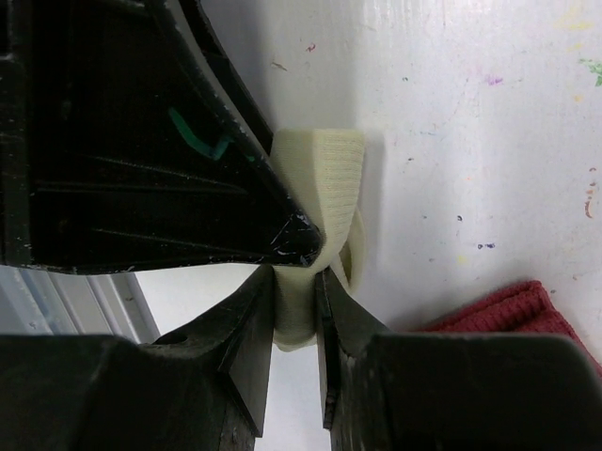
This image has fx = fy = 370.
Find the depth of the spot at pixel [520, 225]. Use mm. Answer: Looking through the camera, the spot at pixel [520, 225] is about 142mm away.
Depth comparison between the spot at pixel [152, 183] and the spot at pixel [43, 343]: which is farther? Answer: Ranking the spot at pixel [152, 183] and the spot at pixel [43, 343] by depth, the farther comes out as the spot at pixel [152, 183].
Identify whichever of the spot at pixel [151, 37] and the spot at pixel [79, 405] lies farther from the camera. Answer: Of the spot at pixel [151, 37] and the spot at pixel [79, 405], the camera is farther from the spot at pixel [151, 37].
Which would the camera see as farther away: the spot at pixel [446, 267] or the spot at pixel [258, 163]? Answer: Comparing how far the spot at pixel [446, 267] and the spot at pixel [258, 163] are from the camera, the farther is the spot at pixel [446, 267].
